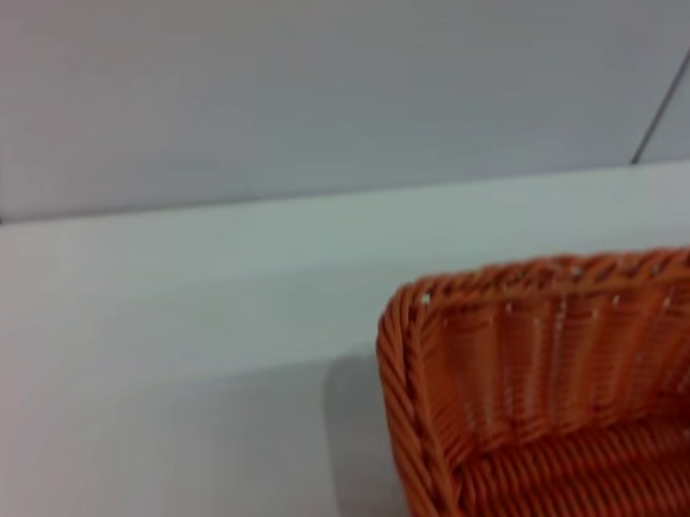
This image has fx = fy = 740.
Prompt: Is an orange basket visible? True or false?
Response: True.

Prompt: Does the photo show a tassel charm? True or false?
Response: False.

